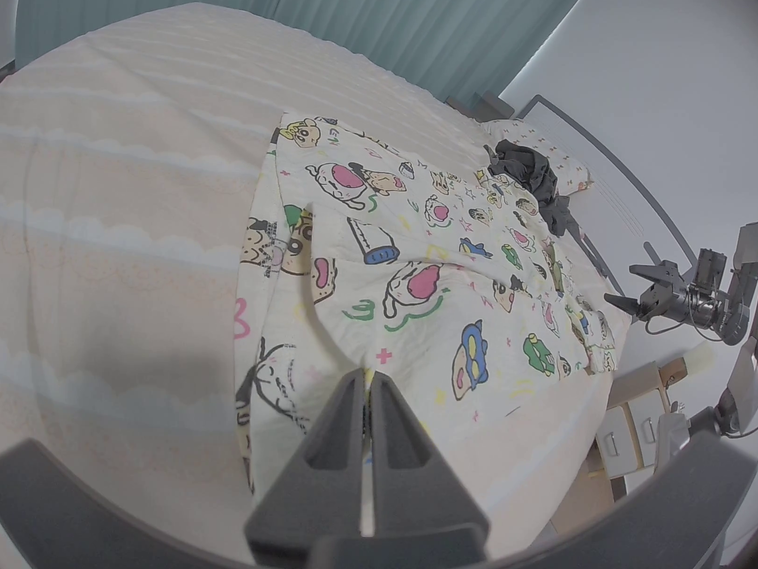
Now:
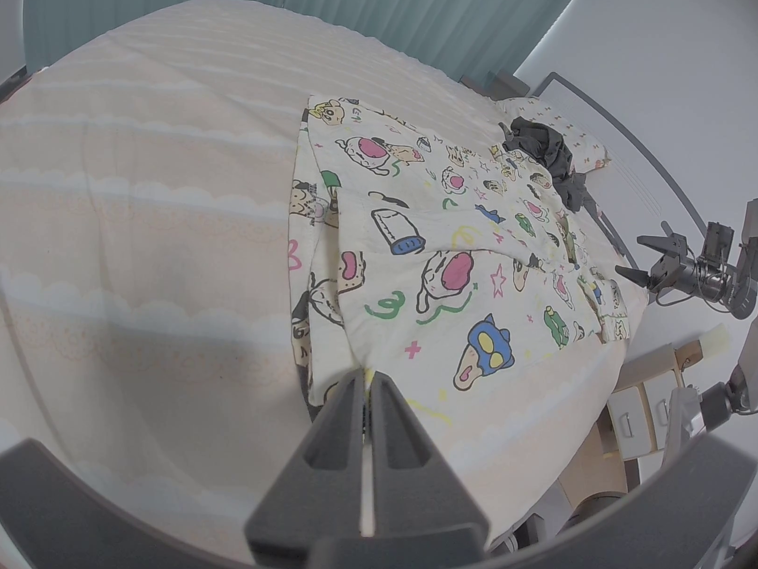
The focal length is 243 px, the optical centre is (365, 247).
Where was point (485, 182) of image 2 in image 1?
[470, 211]
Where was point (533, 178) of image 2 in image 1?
[519, 204]
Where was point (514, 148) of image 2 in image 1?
[499, 173]
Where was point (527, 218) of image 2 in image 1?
[513, 249]
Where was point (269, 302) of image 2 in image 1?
[208, 380]
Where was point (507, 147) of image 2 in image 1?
[493, 171]
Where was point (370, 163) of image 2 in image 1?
[344, 193]
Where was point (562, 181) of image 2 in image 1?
[547, 205]
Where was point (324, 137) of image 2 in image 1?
[293, 162]
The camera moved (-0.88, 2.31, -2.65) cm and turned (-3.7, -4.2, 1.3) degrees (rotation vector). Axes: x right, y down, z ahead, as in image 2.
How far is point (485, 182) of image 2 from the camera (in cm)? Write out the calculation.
Match in image 1: (470, 211)
Lens distortion: too large to triangulate
Depth by eye ≈ 34.9 cm
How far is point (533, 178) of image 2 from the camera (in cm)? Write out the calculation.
Match in image 1: (519, 204)
Lens distortion: too large to triangulate
Depth by eye ≈ 46.4 cm
